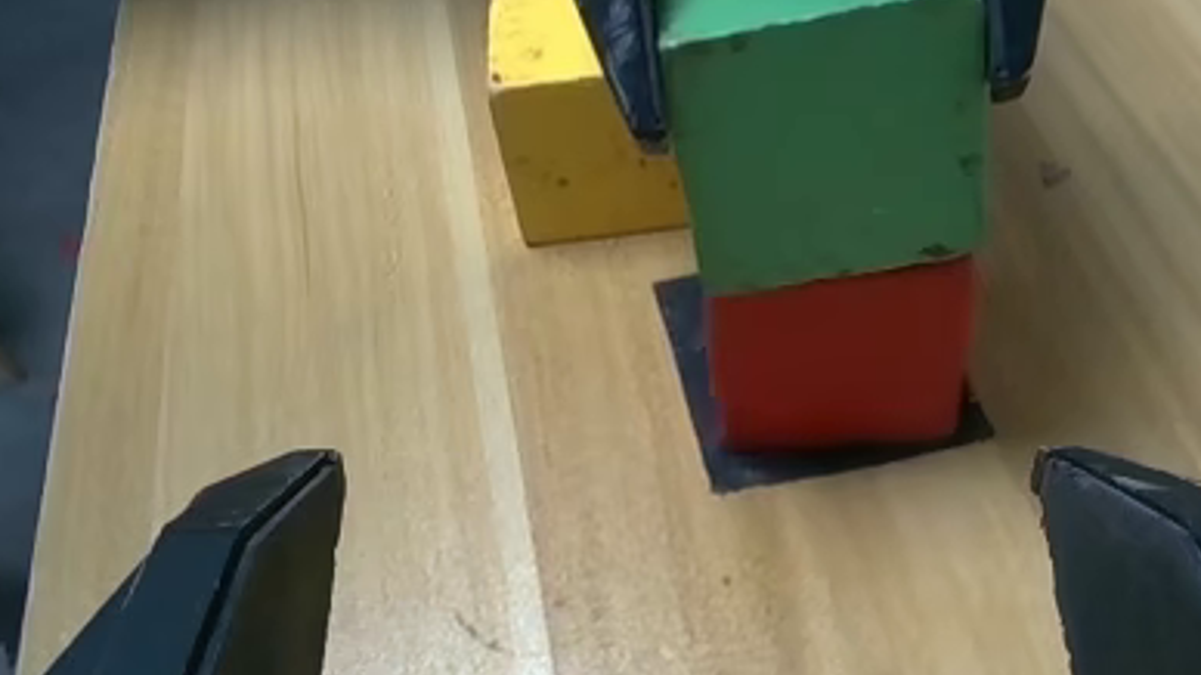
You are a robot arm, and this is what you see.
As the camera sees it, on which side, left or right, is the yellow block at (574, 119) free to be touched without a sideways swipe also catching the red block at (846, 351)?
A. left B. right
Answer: A.
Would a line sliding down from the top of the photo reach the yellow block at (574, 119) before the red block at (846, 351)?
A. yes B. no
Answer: A.
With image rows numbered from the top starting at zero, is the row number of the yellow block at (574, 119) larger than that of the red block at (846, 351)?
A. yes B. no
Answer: B.
